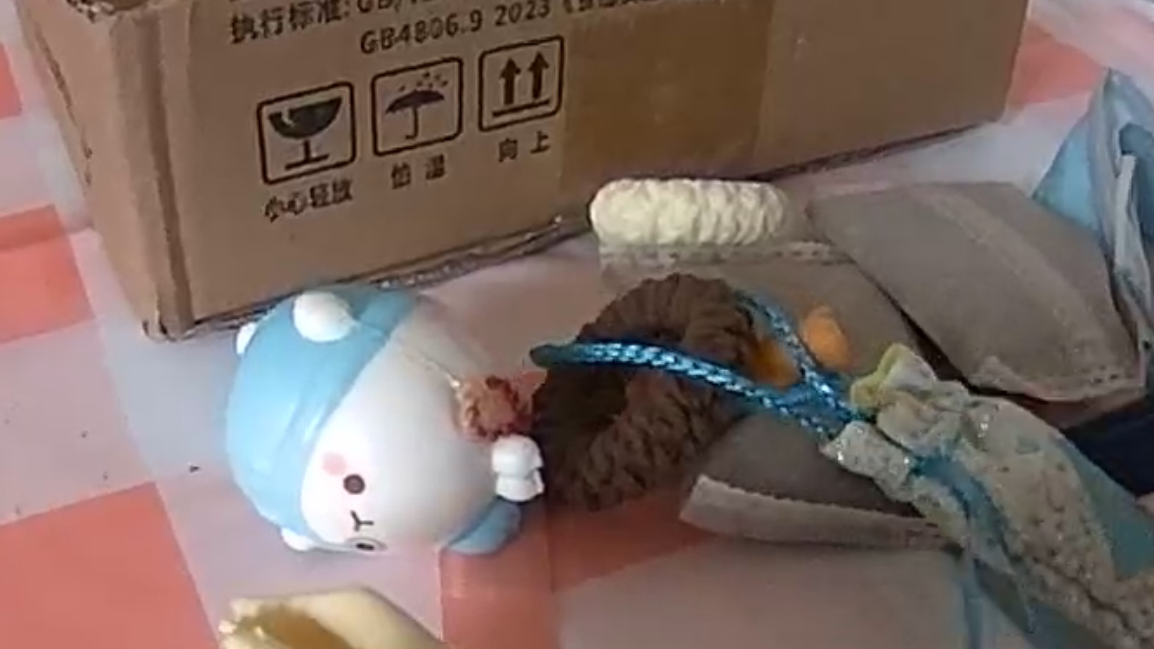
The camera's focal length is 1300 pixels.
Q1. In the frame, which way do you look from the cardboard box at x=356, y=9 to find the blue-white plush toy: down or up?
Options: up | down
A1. down

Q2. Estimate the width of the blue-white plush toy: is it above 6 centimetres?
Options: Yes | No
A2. No

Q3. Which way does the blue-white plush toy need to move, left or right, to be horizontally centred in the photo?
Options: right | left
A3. right

